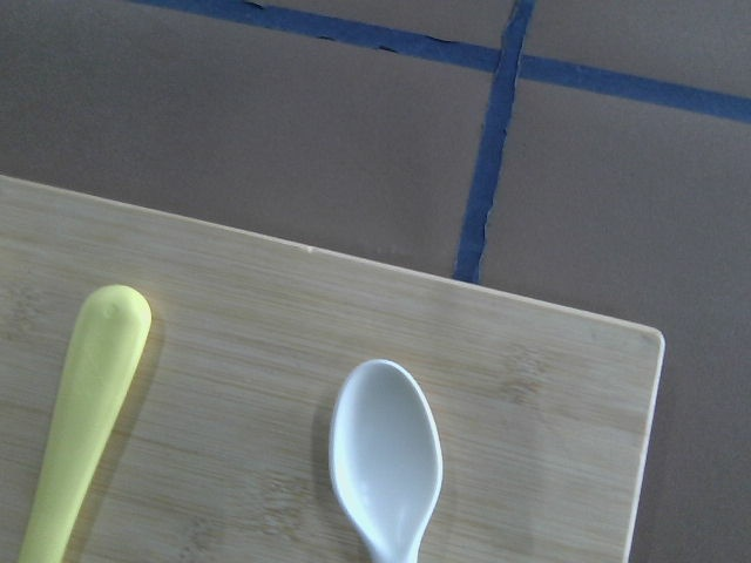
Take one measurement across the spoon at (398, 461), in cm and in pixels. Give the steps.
Real size: about 3.5 cm
Opposite edges: (330, 461), (441, 461)
Size in the image = 441 - 330 = 111 px
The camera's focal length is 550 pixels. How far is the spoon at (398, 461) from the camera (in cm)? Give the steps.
Distance = focal length * real size / size in the image = 550 * 3.5 / 111 = 17.3 cm
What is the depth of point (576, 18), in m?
0.21
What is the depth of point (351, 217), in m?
0.20
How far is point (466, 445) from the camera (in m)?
0.17
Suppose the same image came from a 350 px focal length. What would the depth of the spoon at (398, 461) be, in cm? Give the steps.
Distance = focal length * real size / size in the image = 350 * 3.5 / 111 = 11.0 cm
